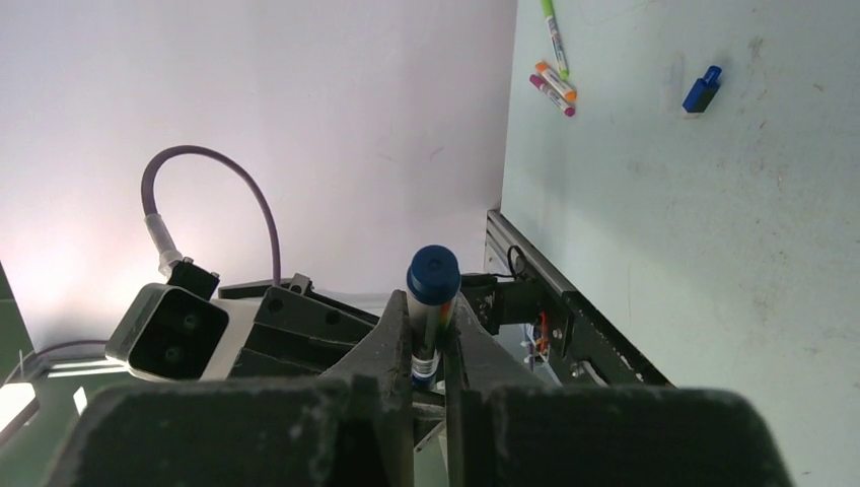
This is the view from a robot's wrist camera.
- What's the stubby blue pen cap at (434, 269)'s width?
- approx. 1.2 centimetres
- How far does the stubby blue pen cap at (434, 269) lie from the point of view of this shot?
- approx. 9.7 centimetres
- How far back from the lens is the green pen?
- approx. 56.5 centimetres
